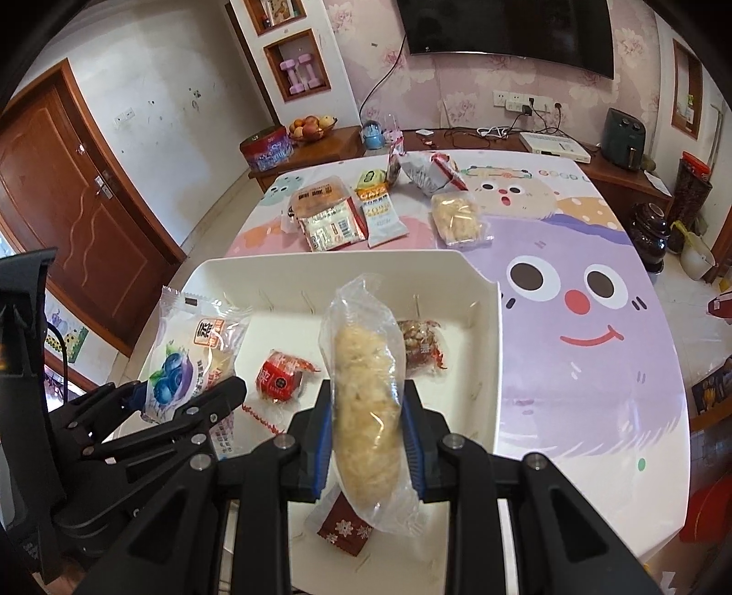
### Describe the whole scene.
A black gripper holds a clear-wrapped, bread-like item above a white bin with a few packaged snacks in it. The bin is on a table with a cartoon-print cover, where more packaged food is laid out. Behind it are a wall-mounted TV, a wooden cabinet and a brown door.

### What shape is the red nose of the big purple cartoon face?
Round

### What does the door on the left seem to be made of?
Brown wood

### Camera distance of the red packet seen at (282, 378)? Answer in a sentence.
The red packet seen at (282, 378) has a depth from the camera of 243mm.

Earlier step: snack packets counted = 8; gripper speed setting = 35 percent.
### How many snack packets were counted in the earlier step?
8 packets

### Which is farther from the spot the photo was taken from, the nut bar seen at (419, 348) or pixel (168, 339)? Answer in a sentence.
Comparing the nut bar seen at (419, 348) with pixel (168, 339), the object at greater depth is the nut bar seen at (419, 348).

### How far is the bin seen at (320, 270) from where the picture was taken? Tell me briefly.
The scene depth at the bin seen at (320, 270) is 255mm.

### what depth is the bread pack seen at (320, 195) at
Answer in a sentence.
The bread pack seen at (320, 195) is at a depth of 392mm.

